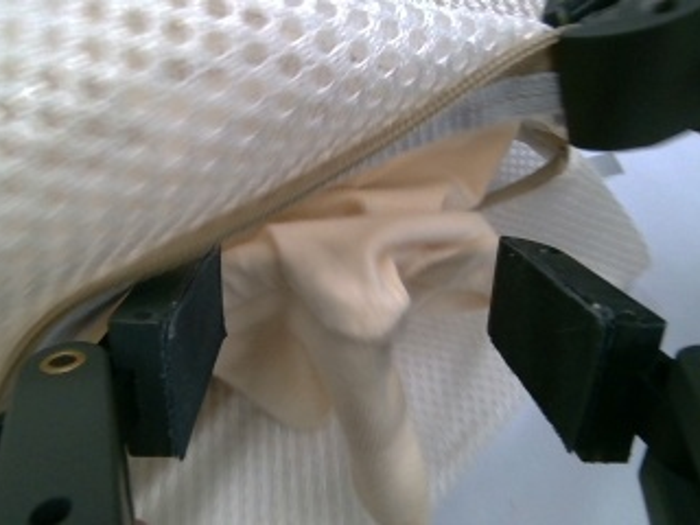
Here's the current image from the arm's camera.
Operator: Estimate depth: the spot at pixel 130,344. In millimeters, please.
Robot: Somewhere near 70 mm.
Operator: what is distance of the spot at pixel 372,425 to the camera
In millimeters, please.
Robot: It's about 107 mm away.
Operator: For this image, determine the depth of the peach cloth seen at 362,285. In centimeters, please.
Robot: Roughly 11 cm.
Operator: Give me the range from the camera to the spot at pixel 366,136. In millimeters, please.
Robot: I'd estimate 93 mm.
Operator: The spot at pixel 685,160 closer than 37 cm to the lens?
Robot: yep
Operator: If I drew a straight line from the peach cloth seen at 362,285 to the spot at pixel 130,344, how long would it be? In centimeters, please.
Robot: 5 cm
